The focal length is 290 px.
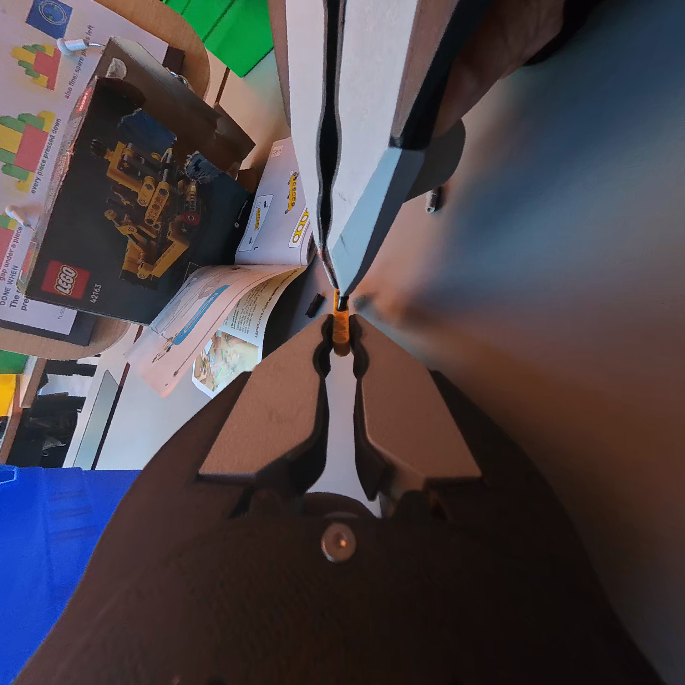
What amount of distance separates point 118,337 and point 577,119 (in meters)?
0.35

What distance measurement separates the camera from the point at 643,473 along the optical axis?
0.276 ft

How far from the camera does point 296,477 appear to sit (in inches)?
2.76

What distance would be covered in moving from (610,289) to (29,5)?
17.66 inches

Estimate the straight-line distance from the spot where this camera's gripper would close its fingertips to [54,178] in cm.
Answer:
20.1

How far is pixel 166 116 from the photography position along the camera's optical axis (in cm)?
22.2

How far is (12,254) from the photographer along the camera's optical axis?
0.768 feet

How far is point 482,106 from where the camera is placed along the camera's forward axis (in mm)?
143

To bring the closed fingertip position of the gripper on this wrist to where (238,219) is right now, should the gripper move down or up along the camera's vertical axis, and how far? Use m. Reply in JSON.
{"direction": "up", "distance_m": 0.098}

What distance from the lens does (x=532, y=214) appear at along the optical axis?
118 millimetres

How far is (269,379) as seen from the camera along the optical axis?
91mm

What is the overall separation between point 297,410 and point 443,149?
10.8 cm

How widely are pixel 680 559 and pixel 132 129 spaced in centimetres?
32.3

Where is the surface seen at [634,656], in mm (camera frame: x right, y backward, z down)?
(42, -41, 45)

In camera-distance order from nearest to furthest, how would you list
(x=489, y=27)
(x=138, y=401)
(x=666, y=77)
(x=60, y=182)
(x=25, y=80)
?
(x=489, y=27)
(x=666, y=77)
(x=60, y=182)
(x=25, y=80)
(x=138, y=401)

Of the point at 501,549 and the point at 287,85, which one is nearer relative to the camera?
the point at 501,549

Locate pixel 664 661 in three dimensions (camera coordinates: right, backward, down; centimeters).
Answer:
(8.3, -7.4, 8.3)

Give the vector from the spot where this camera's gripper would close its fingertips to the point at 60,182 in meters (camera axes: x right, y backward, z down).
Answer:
(-0.171, -0.022, -0.082)

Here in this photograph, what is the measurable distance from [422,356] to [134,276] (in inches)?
8.46

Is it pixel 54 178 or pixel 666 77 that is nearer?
pixel 666 77

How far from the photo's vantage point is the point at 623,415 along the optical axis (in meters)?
0.09

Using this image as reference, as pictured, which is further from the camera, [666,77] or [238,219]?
[238,219]

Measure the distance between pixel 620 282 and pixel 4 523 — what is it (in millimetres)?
341

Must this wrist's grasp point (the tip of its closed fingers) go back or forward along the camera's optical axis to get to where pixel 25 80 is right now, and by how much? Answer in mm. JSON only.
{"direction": "forward", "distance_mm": 81}

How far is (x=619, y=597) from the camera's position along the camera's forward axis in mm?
82

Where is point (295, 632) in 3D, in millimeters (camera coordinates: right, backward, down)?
(-7, -41, 41)

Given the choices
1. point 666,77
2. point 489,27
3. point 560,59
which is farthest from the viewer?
point 560,59
